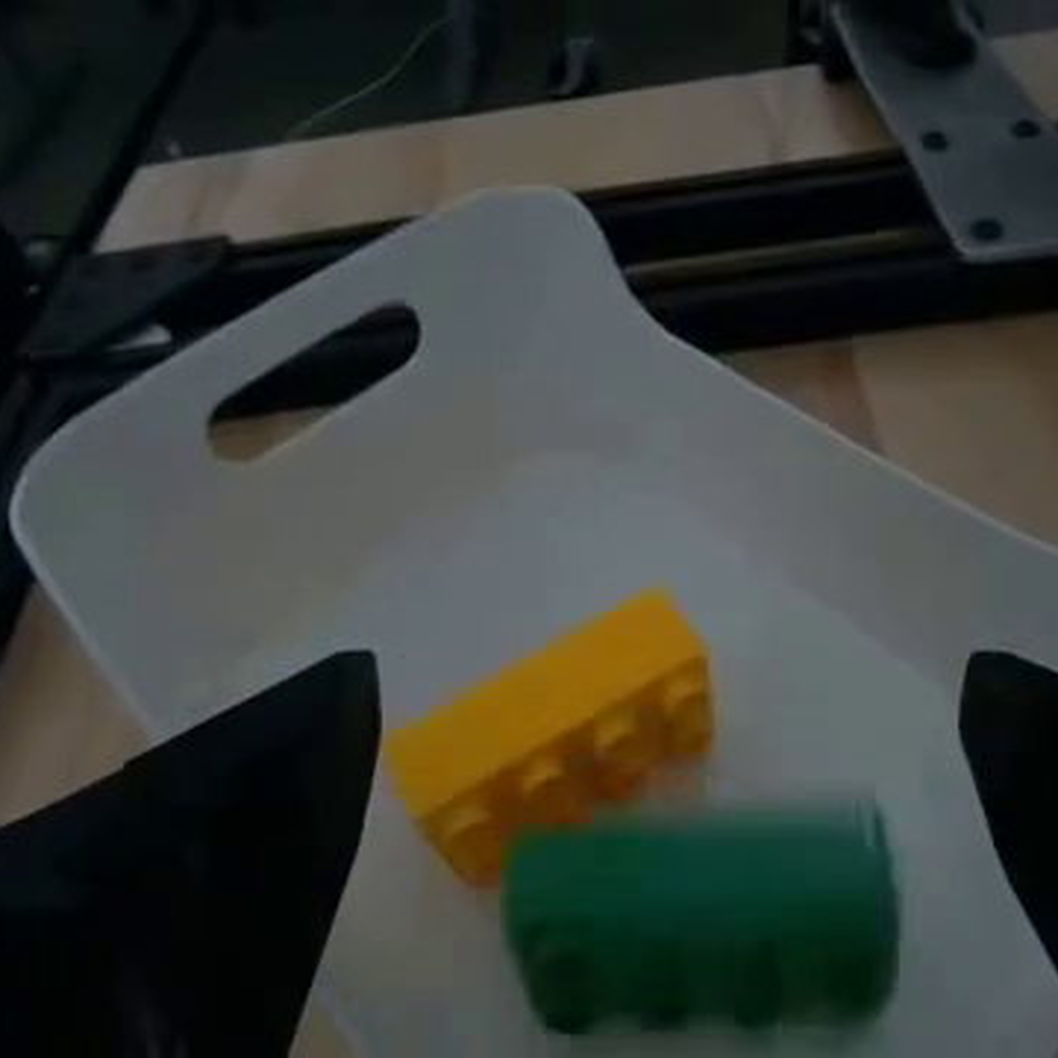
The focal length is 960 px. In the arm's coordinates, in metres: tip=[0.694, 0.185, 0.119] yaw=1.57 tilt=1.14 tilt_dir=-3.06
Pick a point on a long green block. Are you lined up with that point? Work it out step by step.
Long green block: pixel (700, 918)
Going straight down, the gripper lands at: (723, 883)
Error right in the image ≈ -0.004 m
Error up in the image ≈ -0.004 m
Image right, in the arm's axes = (cos(yaw), sin(yaw)) = (cos(1.57), sin(1.57)) = (0.001, 1.000)
Image up, in the arm's axes = (-sin(yaw), cos(yaw)) = (-1.000, 0.001)
Move = error right × image right + error up × image up = -0.004 × (0.001, 1.000) + (-0.004) × (-1.000, 0.001) = (0.004, -0.004) m
Target = tip + move = (0.694, 0.185) + (0.004, -0.004) = (0.698, 0.181) m
Distance to move = √(0.004² + (-0.004)²) = 0.006 m
Lined up (within 0.02 m)? 0.006 < 0.02, so yes
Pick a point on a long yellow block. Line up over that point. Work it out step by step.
Long yellow block: pixel (548, 733)
Going straight down, the gripper lands at: (723, 883)
Error right in the image ≈ -0.030 m
Error up in the image ≈ 0.034 m
Image right, in the arm's axes = (cos(yaw), sin(yaw)) = (cos(1.57), sin(1.57)) = (0.001, 1.000)
Image up, in the arm's axes = (-sin(yaw), cos(yaw)) = (-1.000, 0.001)
Move = error right × image right + error up × image up = -0.030 × (0.001, 1.000) + 0.034 × (-1.000, 0.001) = (-0.034, -0.030) m
Target = tip + move = (0.694, 0.185) + (-0.034, -0.030) = (0.660, 0.155) m
Distance to move = √((-0.034)² + (-0.030)²) = 0.045 m
Lined up to begin with (within 0.02 m)? 0.045 ≥ 0.02, so no
